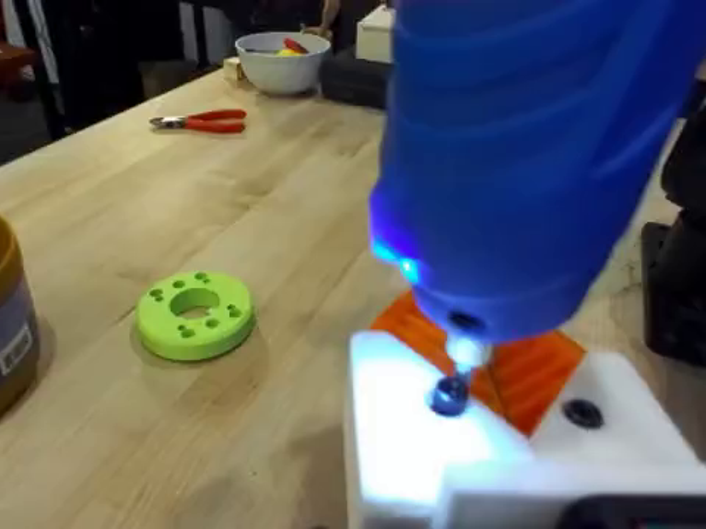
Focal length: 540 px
**Can you measure the white bowl at (283, 62) to the point at (190, 46)?
A. 194.5 cm
B. 113.6 cm
C. 66.4 cm**
A

**How far into the scene is the point at (118, 432), counting from the camera?
A. 46.3 cm
B. 33.0 cm**
B

**For the white bowl at (283, 62) and the lime-green disc at (194, 313), which is farther from the camera?
A. the white bowl
B. the lime-green disc**
A

